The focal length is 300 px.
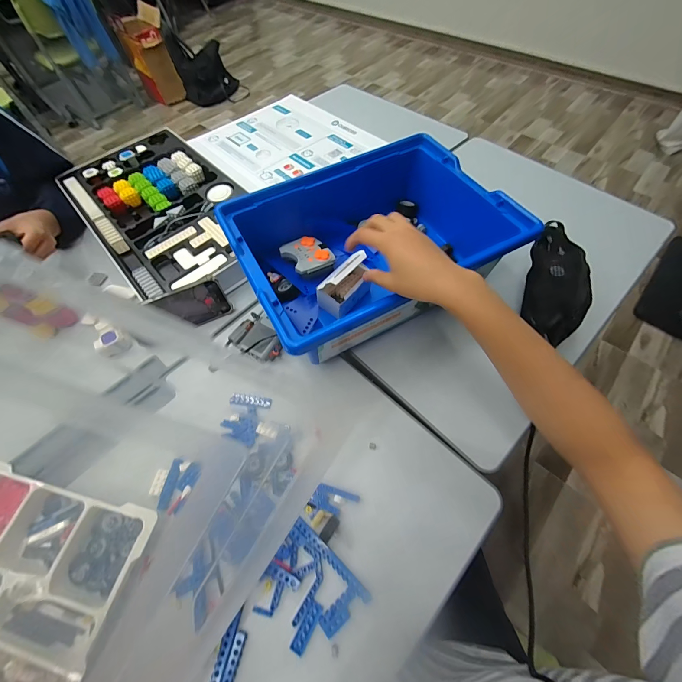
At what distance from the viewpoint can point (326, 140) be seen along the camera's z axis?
0.79m

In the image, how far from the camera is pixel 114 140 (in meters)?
2.06

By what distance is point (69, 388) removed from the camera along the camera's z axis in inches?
17.29

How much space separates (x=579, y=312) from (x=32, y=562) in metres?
0.80

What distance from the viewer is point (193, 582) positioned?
34.3 cm

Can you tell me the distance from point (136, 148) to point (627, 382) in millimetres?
1641

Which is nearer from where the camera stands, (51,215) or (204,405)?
(204,405)

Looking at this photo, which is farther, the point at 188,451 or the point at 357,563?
the point at 188,451

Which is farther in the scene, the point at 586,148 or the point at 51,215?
the point at 586,148

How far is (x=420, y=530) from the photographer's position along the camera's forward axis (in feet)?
1.27

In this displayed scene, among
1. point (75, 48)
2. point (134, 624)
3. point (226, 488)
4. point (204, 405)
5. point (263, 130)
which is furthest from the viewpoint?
point (75, 48)

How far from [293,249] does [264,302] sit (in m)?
0.20

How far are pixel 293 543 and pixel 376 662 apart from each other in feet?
0.47

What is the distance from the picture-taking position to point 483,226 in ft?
1.64

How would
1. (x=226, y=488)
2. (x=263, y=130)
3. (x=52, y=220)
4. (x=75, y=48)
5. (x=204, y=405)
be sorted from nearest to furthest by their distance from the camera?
(x=226, y=488), (x=204, y=405), (x=52, y=220), (x=263, y=130), (x=75, y=48)

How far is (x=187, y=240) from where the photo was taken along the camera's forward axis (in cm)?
57.9

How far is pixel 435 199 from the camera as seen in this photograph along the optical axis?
0.57m

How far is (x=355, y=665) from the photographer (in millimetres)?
313

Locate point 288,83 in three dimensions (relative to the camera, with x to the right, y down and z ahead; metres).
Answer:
(-0.397, -1.939, 2.254)

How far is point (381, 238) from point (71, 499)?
1.729ft

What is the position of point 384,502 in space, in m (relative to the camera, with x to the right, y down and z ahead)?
(0.057, 0.216, 0.399)

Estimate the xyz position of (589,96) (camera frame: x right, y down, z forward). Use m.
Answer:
(1.538, -1.516, 1.853)

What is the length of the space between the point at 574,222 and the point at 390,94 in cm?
205.3
